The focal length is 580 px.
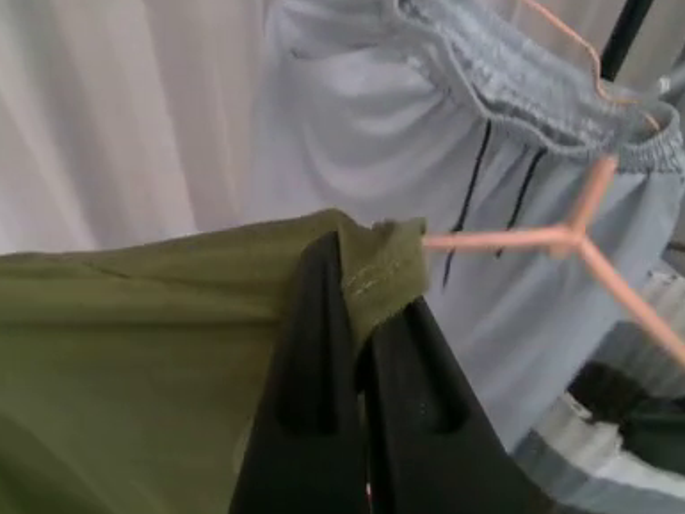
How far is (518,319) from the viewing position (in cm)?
63.0

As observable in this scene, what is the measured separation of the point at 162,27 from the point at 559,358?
856mm

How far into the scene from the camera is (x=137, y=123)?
1.15m

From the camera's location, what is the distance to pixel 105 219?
1295 mm

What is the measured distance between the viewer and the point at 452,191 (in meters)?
0.57

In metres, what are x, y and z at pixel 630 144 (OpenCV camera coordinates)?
(0.210, -0.082, 0.439)

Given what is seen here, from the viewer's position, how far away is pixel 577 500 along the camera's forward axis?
99.8 centimetres

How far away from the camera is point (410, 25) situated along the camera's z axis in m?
0.48

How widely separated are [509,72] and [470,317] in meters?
0.29

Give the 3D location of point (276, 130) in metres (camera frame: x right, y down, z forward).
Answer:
(-0.078, -0.147, 0.671)

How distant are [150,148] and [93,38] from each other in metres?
0.27

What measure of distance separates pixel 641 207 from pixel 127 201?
1.09 meters

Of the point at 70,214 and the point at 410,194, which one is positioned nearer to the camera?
the point at 410,194

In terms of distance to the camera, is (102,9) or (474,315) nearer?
(474,315)

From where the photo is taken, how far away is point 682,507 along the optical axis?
96.1 centimetres

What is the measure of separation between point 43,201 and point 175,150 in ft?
0.99

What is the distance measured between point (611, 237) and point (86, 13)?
0.89 meters

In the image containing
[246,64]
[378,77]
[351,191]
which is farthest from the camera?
[246,64]

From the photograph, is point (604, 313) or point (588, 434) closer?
point (604, 313)

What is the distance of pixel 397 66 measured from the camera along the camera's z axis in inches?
20.36

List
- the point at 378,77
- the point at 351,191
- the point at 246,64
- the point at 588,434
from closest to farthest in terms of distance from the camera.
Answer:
the point at 378,77 → the point at 351,191 → the point at 588,434 → the point at 246,64

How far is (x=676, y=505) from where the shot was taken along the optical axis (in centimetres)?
95.3

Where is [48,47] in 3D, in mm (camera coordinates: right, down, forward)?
(-502, -360, 946)
